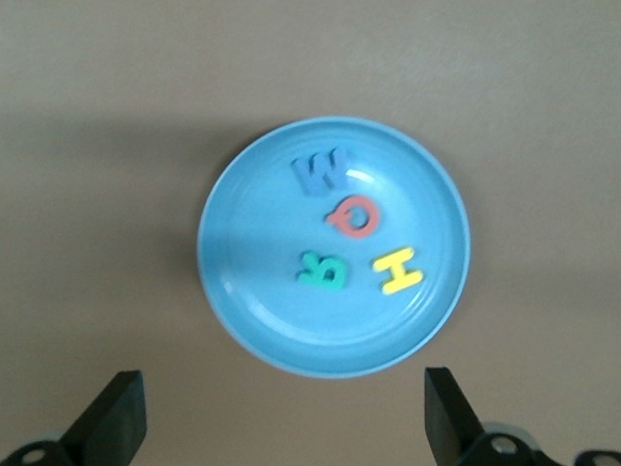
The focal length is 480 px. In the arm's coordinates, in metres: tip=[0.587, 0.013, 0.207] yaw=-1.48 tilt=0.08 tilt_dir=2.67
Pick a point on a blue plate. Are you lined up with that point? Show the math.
Blue plate: at (334, 248)
Spot straight below the gripper: (311, 231)
Offset right in the picture ~ 0.018 m
Offset up in the picture ~ -0.013 m
Picture right, in the arm's axes = (cos(yaw), sin(yaw)) = (cos(-1.48), sin(-1.48)) = (0.091, -0.996)
Picture up, in the arm's axes = (-sin(yaw), cos(yaw)) = (0.996, 0.091)
Move = offset right * picture right + offset up * picture up = 0.018 * (0.091, -0.996) + (-0.013) * (0.996, 0.091) = (-0.011, -0.019) m
Target = tip + move = (0.587, 0.013) + (-0.011, -0.019) = (0.576, -0.006) m
Distance to move = sqrt((-0.011)**2 + (-0.019)**2) = 0.022 m
Lined up (within 0.02 m)? 0.022 >= 0.02, so no
